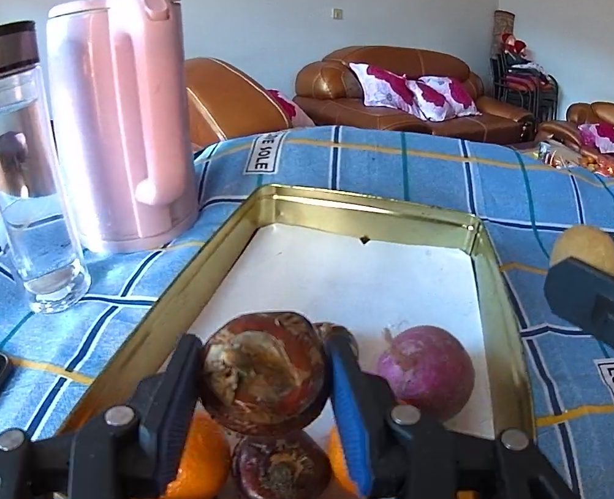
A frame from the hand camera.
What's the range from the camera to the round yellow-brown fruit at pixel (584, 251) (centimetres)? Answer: 9.3 cm.
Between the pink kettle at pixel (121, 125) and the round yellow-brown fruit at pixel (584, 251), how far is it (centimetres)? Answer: 29.6 cm.
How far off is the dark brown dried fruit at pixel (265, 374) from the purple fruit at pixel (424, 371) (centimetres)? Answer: 9.2 cm.
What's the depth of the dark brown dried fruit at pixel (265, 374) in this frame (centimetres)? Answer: 9.9 cm.
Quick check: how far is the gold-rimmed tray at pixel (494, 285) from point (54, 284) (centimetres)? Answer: 32.1 cm.
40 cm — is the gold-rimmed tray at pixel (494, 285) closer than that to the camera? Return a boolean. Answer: True
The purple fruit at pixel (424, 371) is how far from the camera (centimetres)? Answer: 16.0 cm.
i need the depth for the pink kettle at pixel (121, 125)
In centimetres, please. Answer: 25.3 cm.
